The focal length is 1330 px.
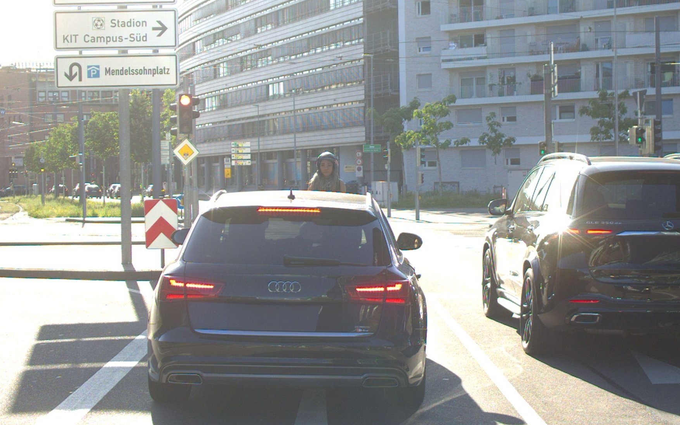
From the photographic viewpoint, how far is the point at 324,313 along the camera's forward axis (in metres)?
8.05

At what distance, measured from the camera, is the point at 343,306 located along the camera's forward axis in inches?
317

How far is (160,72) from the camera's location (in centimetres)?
2132

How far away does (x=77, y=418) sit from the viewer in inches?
336

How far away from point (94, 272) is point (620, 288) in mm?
11453

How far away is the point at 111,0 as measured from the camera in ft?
69.9

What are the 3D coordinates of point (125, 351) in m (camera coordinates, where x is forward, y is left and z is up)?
(11.75, 1.89, -1.22)

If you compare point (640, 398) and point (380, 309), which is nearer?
point (380, 309)

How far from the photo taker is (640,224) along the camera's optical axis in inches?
423

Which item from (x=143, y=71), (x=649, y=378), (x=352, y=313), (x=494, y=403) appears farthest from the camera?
(x=143, y=71)

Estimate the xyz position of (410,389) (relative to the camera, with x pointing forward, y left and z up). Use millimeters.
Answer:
(8246, -436, -1090)

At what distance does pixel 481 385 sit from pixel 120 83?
1261 cm

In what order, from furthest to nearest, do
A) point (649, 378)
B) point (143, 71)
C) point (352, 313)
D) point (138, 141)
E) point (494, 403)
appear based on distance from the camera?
1. point (138, 141)
2. point (143, 71)
3. point (649, 378)
4. point (494, 403)
5. point (352, 313)

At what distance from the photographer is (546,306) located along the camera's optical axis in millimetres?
11294

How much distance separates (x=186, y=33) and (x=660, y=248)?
12.1 meters

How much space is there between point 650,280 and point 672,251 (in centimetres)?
30

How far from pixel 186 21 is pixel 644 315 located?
12.3 meters

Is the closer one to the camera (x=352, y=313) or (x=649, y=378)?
(x=352, y=313)

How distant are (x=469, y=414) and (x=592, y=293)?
2.30 m

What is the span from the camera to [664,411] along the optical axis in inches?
366

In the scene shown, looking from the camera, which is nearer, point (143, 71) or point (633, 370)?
point (633, 370)

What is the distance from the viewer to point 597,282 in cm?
1086

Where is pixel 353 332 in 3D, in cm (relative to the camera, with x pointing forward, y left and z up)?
(811, -8, -73)
